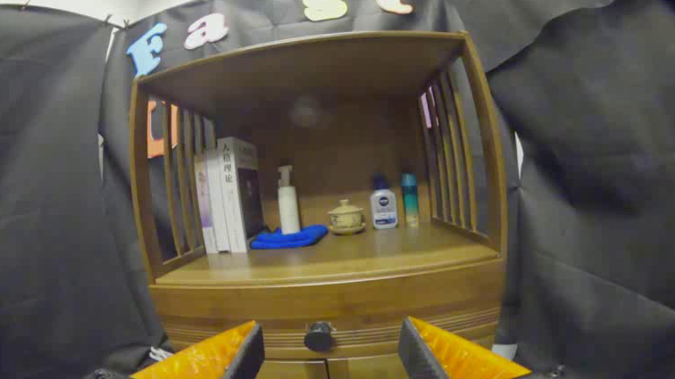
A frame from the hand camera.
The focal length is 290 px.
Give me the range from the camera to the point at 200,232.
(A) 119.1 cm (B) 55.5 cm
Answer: (B) 55.5 cm
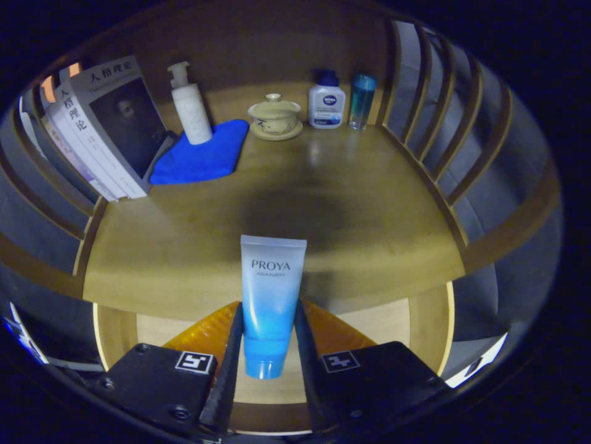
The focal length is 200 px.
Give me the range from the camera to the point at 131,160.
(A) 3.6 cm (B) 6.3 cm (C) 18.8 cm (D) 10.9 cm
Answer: (C) 18.8 cm
